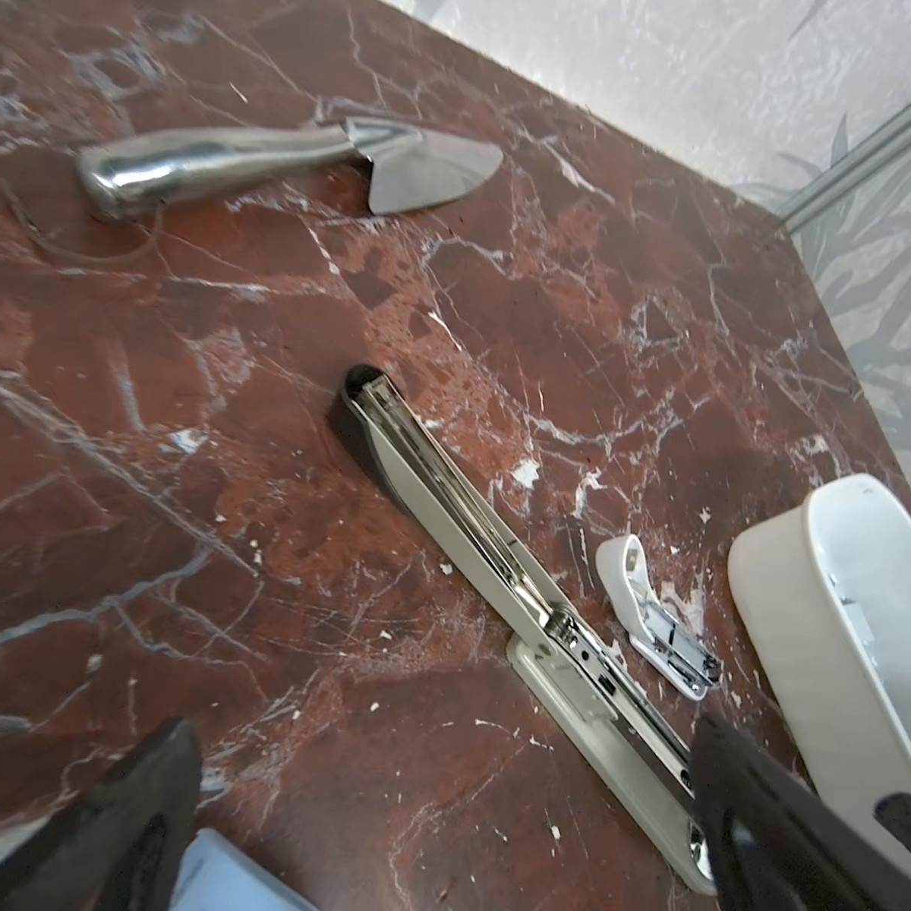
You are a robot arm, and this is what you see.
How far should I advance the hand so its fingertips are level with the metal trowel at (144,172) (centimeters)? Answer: 17.7
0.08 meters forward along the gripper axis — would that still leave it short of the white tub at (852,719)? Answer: Yes
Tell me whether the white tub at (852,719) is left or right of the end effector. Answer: right
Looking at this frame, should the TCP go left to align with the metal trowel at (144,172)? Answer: Yes
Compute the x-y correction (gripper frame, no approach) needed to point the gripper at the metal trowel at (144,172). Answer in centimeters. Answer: 12.0 left, then 9.0 up
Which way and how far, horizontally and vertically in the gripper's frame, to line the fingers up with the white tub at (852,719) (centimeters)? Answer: 22.7 right, then 16.0 down
